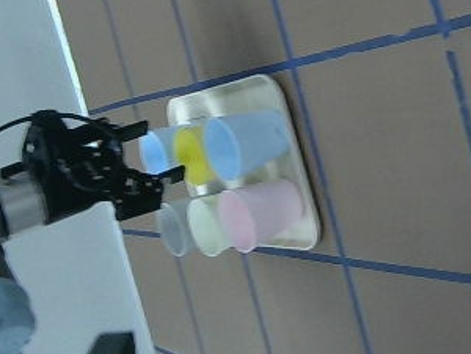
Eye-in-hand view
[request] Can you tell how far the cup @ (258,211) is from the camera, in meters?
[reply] 0.842
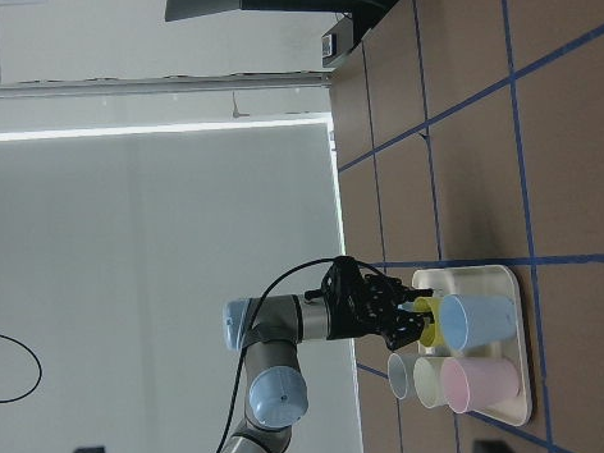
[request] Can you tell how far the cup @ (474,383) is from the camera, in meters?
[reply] 0.788
